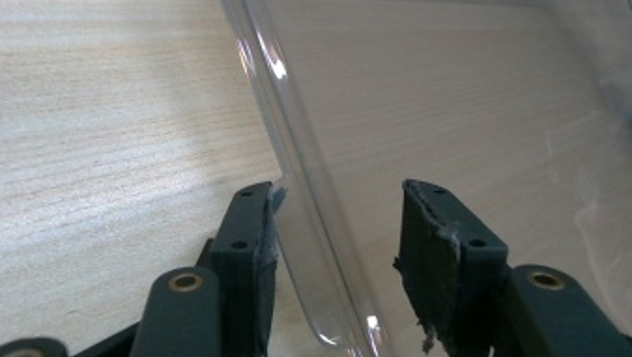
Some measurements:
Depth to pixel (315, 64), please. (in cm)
Approximately 14.5 cm
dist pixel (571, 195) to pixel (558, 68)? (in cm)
Approximately 10.0 cm
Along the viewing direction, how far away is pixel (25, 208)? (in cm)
Approximately 8.7 cm
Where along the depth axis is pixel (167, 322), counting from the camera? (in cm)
Approximately 5.7 cm
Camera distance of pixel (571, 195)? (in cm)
Approximately 21.6 cm
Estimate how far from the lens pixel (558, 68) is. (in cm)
Approximately 26.9 cm
